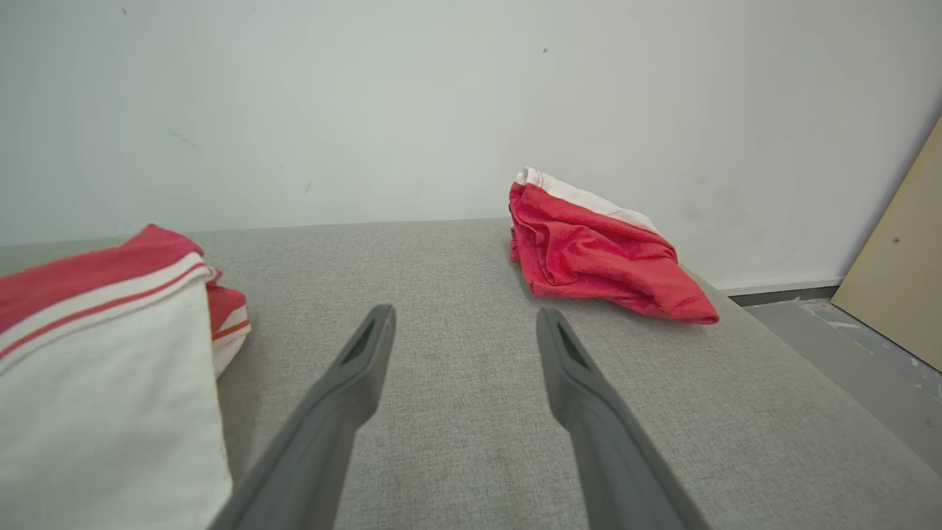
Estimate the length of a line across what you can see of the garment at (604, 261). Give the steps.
True span: about 16.9 cm
Edges: (513, 223), (712, 306)
Span in pixels = sqrt((712 - 513)^2 + (306 - 223)^2) = 216 px
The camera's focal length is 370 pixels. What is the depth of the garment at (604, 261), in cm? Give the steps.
Distance from the camera = focal length * true span / span in pixels = 370 * 16.9 / 216 = 28.9 cm
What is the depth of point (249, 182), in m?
0.57
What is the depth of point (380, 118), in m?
0.56
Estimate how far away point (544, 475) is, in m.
0.18
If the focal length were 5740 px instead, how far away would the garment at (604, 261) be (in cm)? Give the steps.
Distance from the camera = focal length * true span / span in pixels = 5740 * 16.9 / 216 = 449.1 cm
